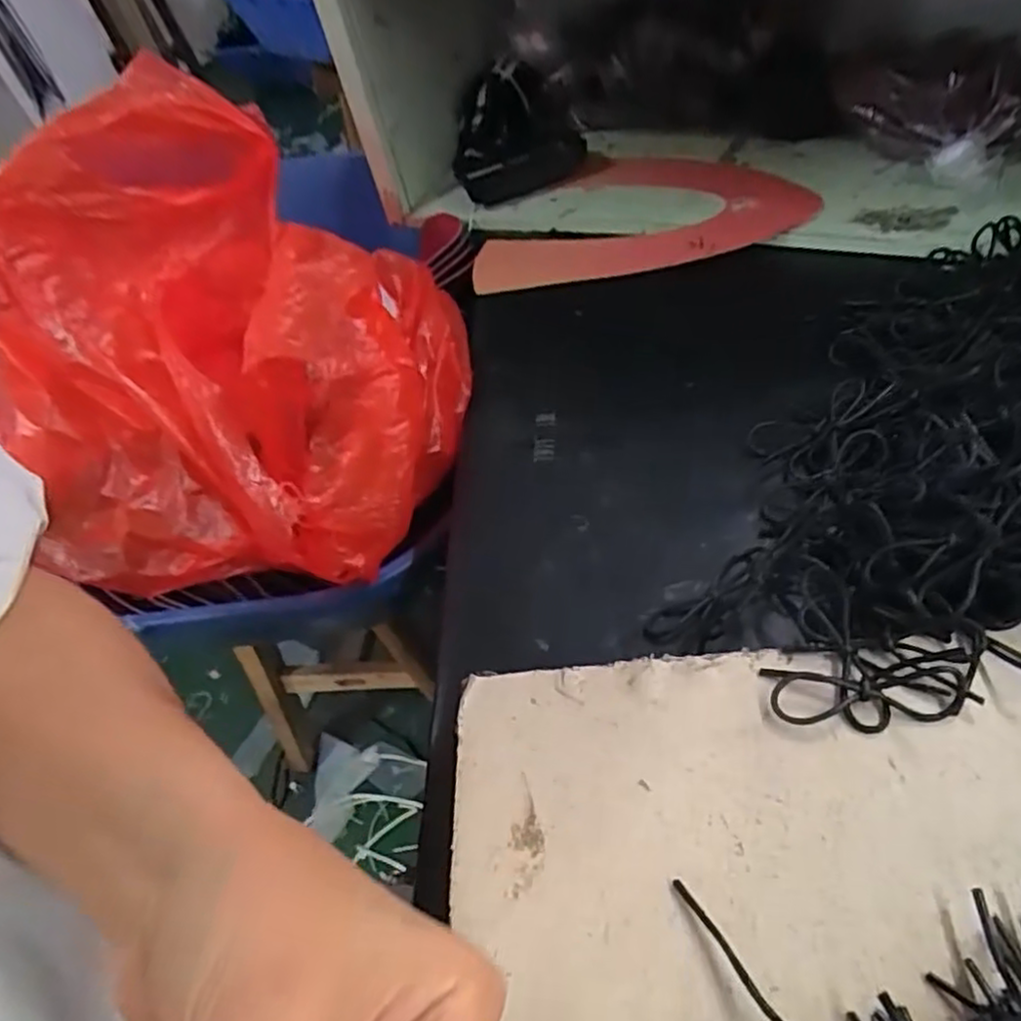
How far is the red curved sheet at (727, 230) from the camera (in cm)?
58.1
